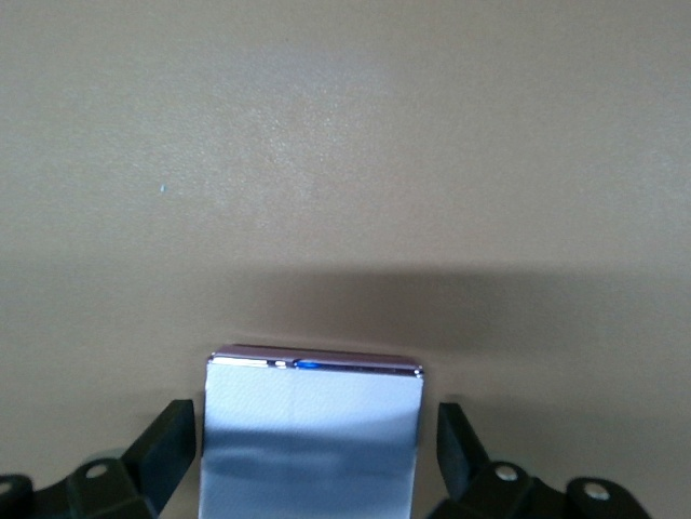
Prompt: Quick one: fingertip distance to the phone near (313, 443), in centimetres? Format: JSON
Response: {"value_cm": 2.4}

